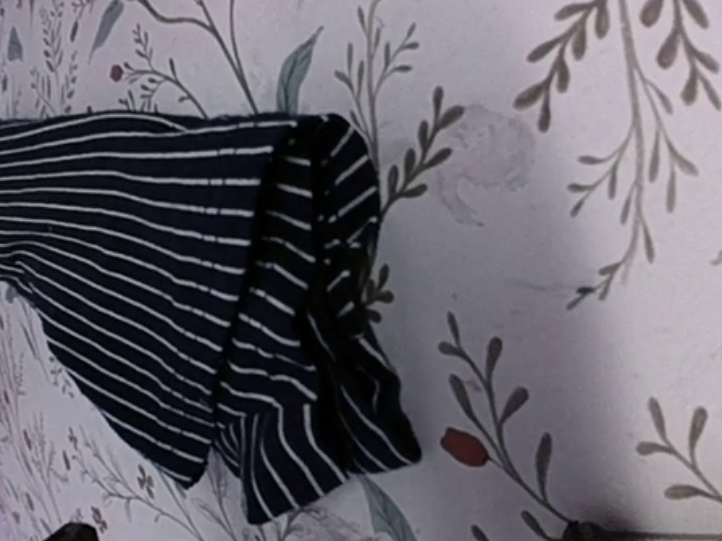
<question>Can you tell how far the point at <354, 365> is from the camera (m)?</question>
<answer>0.117 meters</answer>
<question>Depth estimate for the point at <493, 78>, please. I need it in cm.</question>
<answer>9.7 centimeters</answer>
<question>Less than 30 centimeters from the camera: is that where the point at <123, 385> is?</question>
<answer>yes</answer>
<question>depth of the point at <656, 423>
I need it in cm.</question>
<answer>8.6 centimeters</answer>
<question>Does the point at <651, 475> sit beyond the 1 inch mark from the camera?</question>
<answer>yes</answer>
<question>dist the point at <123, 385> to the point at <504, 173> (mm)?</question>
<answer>129 millimeters</answer>
